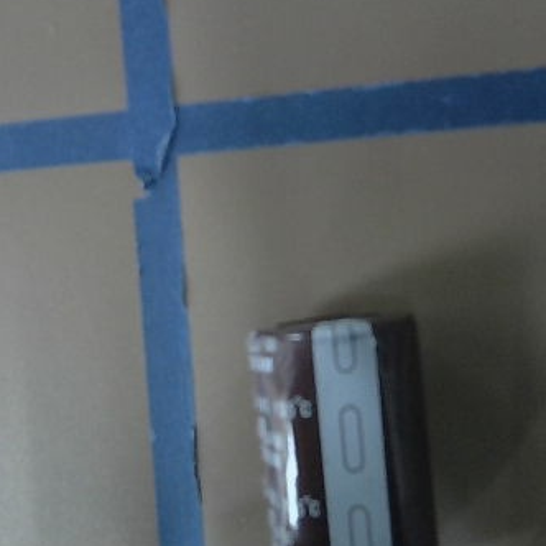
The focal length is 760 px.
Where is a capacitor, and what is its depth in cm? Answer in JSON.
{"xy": [337, 395], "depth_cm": 12.1}
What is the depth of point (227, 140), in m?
0.151
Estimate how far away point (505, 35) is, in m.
0.140
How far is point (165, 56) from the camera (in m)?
0.152
